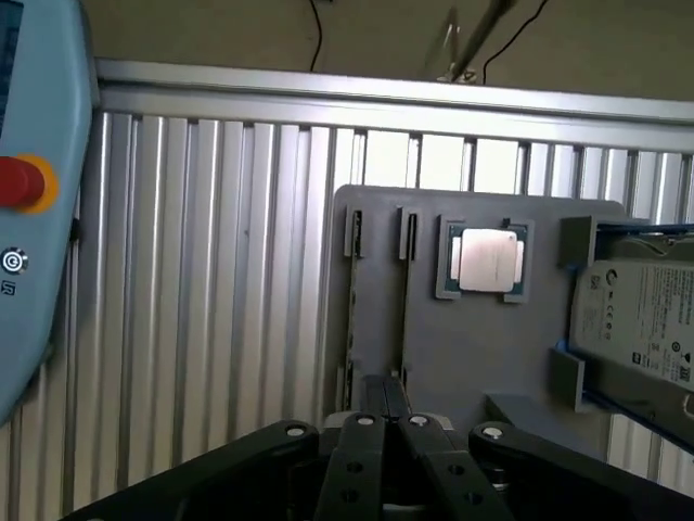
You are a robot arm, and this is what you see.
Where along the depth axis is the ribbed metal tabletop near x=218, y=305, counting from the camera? 12.2 inches
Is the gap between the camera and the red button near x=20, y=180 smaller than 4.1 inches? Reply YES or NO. NO
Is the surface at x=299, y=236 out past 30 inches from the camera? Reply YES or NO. NO
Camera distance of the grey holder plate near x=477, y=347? 12.0 inches
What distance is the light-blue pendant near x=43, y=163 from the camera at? 10.2 inches
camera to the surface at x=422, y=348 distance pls 12.0 inches
